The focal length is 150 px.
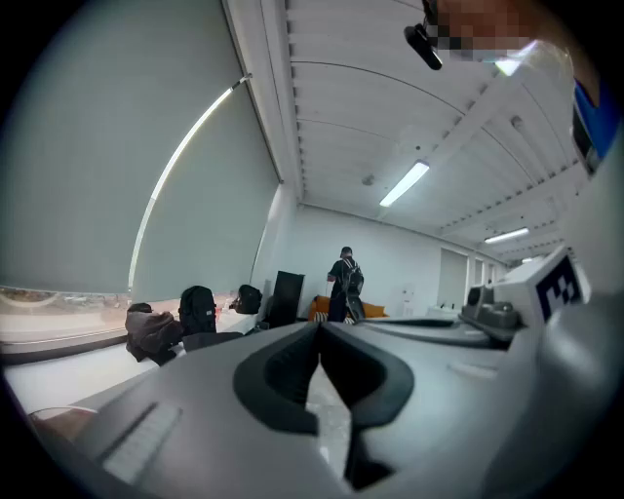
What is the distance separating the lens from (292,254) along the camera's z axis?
3256 mm

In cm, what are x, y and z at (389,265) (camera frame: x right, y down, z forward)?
(176.8, 38.4, 332.2)

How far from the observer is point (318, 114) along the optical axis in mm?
1392

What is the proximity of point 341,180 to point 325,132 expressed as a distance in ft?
3.551

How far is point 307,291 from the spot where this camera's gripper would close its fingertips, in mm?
3157

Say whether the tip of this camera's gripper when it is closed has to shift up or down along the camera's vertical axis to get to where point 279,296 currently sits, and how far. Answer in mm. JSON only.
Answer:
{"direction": "down", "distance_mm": 632}

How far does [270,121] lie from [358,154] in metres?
1.287

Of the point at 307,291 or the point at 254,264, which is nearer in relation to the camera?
the point at 254,264

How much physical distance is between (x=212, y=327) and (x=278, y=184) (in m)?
2.320

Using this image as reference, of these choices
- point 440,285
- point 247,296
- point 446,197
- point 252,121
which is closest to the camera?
point 252,121

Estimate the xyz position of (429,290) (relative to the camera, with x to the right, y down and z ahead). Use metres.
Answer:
(2.985, 1.090, 3.242)

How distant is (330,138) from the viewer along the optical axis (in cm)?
174.5

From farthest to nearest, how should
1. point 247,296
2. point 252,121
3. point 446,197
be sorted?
point 446,197 > point 247,296 > point 252,121

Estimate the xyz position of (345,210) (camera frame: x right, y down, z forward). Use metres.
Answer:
(0.714, -0.965, 3.459)

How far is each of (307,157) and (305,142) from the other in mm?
319

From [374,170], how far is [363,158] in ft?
1.022

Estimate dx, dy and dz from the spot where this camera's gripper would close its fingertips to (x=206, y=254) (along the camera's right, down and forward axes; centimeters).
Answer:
(-95.0, -0.9, 97.9)

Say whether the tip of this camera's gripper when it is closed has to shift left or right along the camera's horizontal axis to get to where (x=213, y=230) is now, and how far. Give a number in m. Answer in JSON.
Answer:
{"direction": "left", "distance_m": 0.904}

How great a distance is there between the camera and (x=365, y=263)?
330.3 centimetres

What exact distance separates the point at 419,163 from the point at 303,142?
1594 mm

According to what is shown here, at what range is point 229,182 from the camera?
3.825 feet

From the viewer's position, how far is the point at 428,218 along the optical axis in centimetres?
301.9

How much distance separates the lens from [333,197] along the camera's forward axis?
3288 mm

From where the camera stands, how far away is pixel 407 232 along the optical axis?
3516mm

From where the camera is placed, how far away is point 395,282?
324.6 centimetres

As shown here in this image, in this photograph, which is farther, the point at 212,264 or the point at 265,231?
the point at 265,231

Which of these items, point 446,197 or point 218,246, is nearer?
point 218,246
